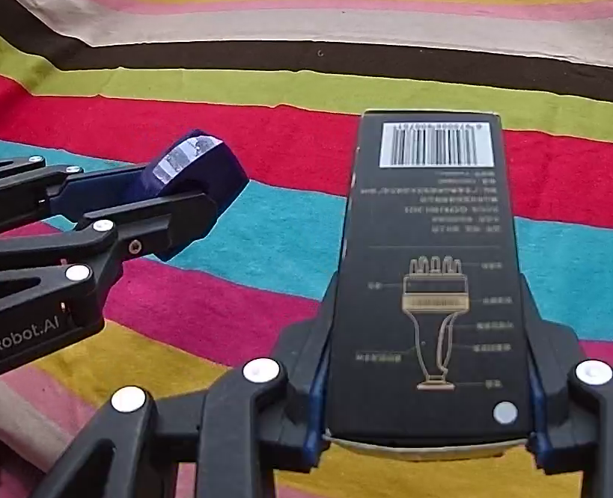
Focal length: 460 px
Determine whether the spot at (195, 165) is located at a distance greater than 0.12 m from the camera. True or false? true
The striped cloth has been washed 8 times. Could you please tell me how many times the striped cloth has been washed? The striped cloth has been washed 8 times.
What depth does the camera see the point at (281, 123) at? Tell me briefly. 0.295 m or so.
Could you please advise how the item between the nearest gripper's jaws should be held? Firmly, without crushing it.
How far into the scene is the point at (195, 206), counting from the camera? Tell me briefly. Around 0.165 m.
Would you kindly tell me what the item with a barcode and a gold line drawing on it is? It is a product box.
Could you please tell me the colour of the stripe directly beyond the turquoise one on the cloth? That stripe is red.
